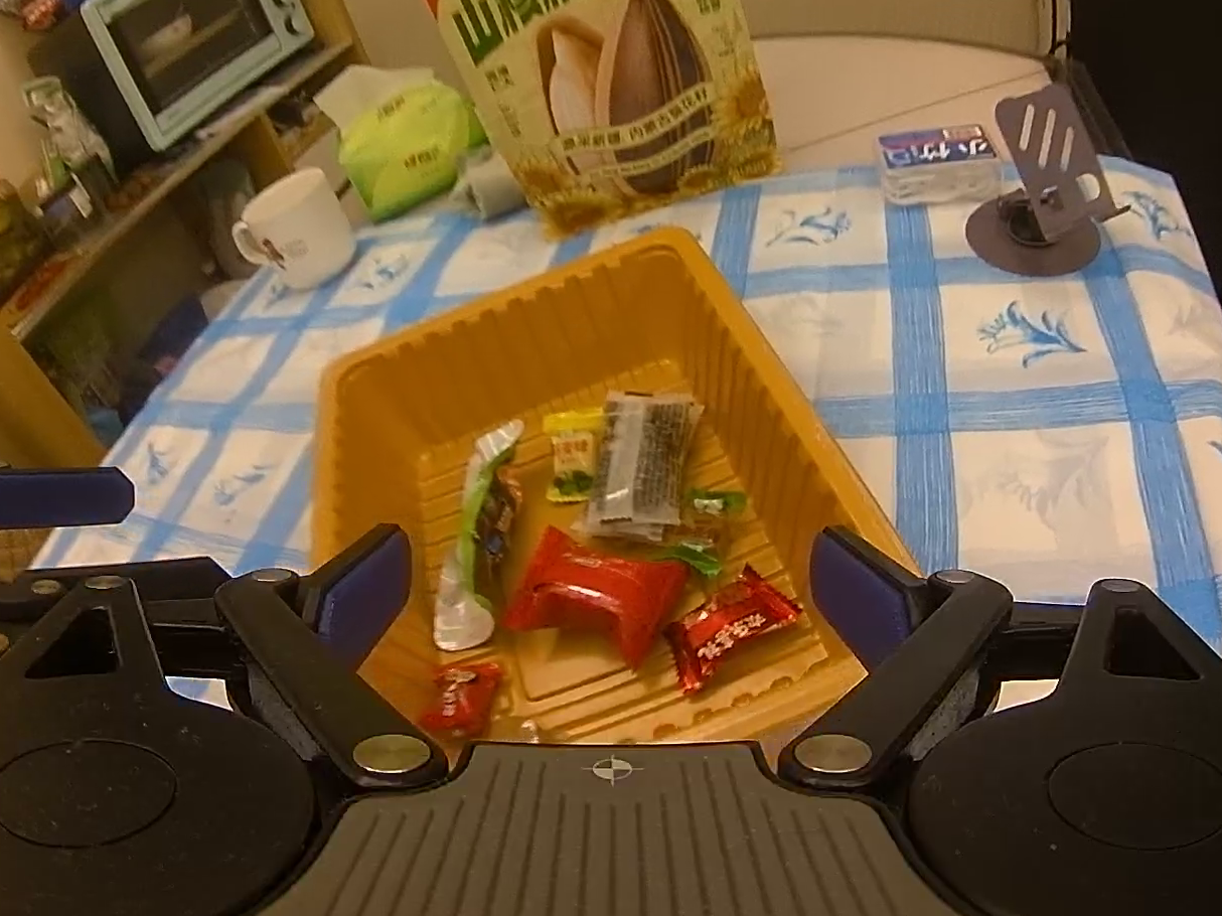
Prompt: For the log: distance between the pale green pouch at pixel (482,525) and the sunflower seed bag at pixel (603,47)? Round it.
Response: 32 centimetres

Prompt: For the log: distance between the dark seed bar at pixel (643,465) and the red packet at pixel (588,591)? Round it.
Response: 7 centimetres

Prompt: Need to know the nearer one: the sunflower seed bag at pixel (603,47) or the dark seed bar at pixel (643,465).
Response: The dark seed bar

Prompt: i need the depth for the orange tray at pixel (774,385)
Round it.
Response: 30 centimetres

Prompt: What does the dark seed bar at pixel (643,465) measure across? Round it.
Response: 4 centimetres

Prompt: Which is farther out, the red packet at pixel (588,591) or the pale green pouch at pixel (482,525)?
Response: The pale green pouch

